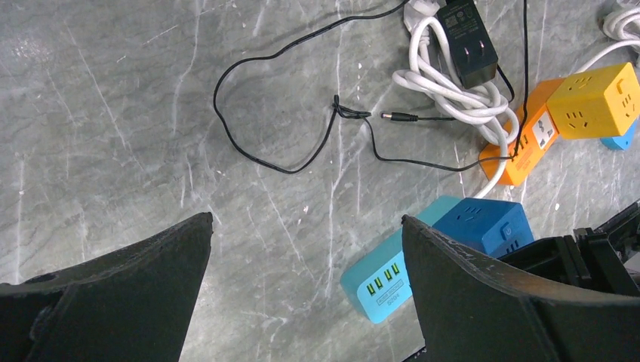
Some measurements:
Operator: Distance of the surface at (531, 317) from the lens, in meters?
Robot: Approximately 0.06 meters
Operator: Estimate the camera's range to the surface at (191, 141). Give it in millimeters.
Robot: Approximately 254 millimeters
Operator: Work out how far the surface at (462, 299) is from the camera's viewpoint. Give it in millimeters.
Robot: Approximately 86 millimeters
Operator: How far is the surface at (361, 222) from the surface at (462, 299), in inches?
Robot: Approximately 9 inches
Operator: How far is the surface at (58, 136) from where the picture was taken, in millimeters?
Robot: Approximately 218 millimeters
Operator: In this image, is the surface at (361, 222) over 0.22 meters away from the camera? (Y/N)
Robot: Y
